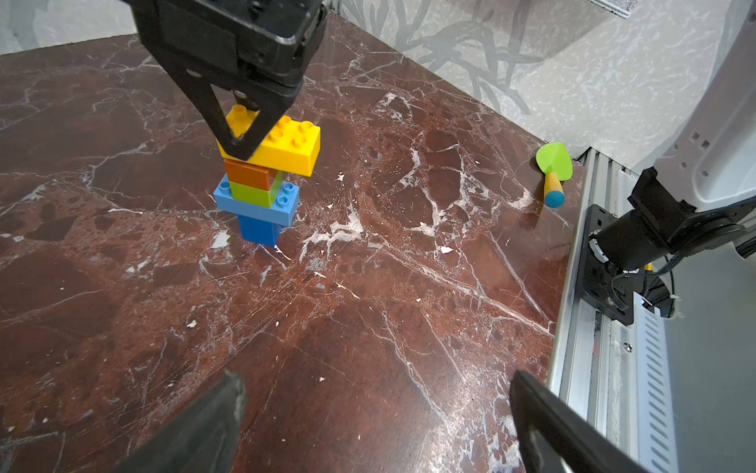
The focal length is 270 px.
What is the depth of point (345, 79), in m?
0.489
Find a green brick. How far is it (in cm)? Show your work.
Position in the image: (256, 196)
Endpoints: (233, 198), (279, 188)
Span in pixels = √((279 - 233)² + (198 - 188)²) = 47 px
True span ≈ 3.8 cm
Depth = focal length × true span / span in pixels = 270 × 3.8 / 47 = 21.8 cm
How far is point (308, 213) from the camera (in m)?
0.305
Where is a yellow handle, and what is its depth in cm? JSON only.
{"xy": [552, 186], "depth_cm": 41.0}
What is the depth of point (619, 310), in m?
0.328
